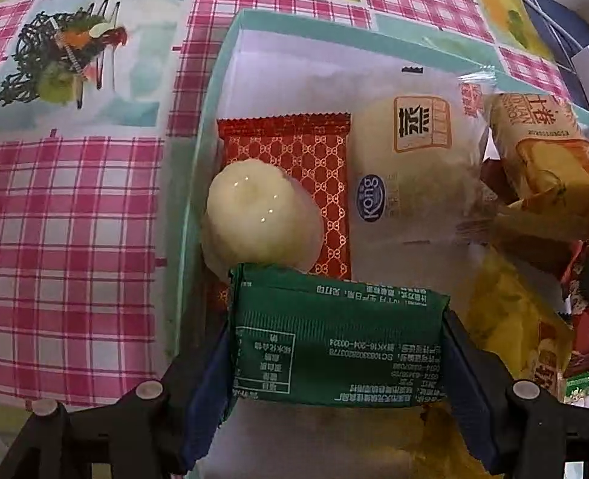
Point to a pale jelly cup. Return JSON.
=> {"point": [263, 219]}
the spot at pixel column 234, row 419 or the spot at pixel column 265, row 185 nearer to camera
Return JSON.
=> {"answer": "spot at pixel column 265, row 185"}
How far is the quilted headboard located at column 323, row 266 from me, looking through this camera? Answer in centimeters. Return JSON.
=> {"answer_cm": null}
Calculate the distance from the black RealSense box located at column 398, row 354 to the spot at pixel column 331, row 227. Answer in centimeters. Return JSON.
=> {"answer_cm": null}
quick q: the green snack packet located at column 335, row 340 under 20 centimetres from the cam? Return JSON.
=> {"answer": true}
Distance of the shallow teal-rimmed box located at column 214, row 74 from the lens? Answer in centimeters. Return JSON.
=> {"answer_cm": 14.8}
